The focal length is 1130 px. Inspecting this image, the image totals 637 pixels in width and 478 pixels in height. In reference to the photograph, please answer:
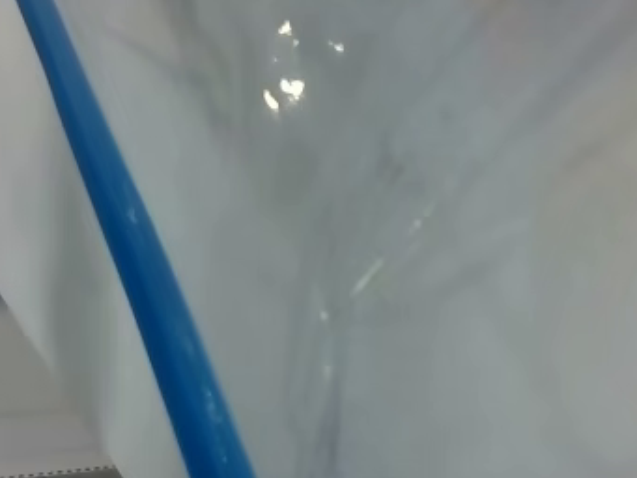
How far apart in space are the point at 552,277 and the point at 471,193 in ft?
0.13

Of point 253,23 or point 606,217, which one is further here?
point 253,23

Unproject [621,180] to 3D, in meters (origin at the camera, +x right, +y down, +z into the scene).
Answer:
(0.076, -0.015, 0.288)

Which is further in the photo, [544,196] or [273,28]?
[273,28]

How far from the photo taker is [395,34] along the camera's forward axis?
360mm

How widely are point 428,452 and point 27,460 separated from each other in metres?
1.27

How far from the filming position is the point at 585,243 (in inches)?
11.59

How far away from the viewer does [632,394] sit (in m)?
0.28

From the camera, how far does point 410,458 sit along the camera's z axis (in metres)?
0.33

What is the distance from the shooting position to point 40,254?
0.70m

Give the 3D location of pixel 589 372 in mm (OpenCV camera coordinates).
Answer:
(69, 34, 292)

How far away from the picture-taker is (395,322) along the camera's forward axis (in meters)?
0.34

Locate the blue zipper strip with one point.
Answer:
(113, 202)

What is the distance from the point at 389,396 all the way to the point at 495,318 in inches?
1.79

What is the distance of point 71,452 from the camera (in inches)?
60.23

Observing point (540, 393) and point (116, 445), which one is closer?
point (540, 393)

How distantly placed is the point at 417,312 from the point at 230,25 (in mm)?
151

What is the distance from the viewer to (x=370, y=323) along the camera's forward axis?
13.86 inches
